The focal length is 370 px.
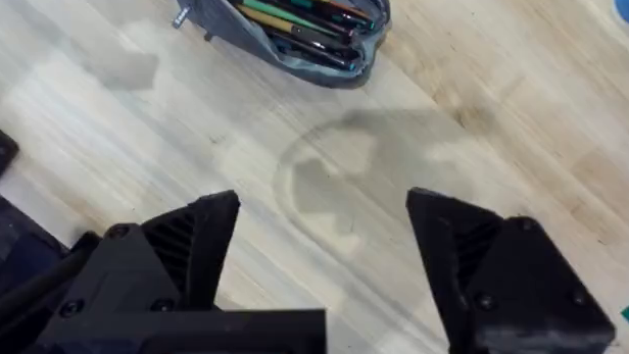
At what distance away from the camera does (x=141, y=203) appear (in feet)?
1.574

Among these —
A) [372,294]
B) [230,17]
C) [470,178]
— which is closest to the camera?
[230,17]

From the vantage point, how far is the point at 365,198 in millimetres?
461

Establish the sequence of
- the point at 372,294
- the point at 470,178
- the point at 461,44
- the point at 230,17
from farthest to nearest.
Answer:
1. the point at 372,294
2. the point at 470,178
3. the point at 461,44
4. the point at 230,17

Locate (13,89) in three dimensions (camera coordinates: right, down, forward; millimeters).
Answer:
(-368, -108, 461)

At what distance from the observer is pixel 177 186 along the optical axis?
0.473 meters

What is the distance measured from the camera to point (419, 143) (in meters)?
0.445

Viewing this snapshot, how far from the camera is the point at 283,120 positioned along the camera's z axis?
44.9 cm

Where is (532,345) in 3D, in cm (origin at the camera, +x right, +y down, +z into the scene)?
(5.5, 4.3, 9.4)

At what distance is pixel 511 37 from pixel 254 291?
1.435 feet

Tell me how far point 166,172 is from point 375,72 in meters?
0.283

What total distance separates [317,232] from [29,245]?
1.057 metres

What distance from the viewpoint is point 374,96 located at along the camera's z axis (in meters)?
0.438

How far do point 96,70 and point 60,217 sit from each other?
0.646 feet

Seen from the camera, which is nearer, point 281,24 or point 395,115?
point 281,24

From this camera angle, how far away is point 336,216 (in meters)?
0.468

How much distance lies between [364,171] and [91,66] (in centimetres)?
35.2

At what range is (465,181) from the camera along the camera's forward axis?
450 millimetres

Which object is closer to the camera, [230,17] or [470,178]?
[230,17]

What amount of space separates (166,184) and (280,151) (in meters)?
0.150

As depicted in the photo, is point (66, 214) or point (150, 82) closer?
point (150, 82)

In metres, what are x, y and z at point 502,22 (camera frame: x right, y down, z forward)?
(0.212, -0.174, 0.414)

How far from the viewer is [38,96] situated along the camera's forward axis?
0.461 meters
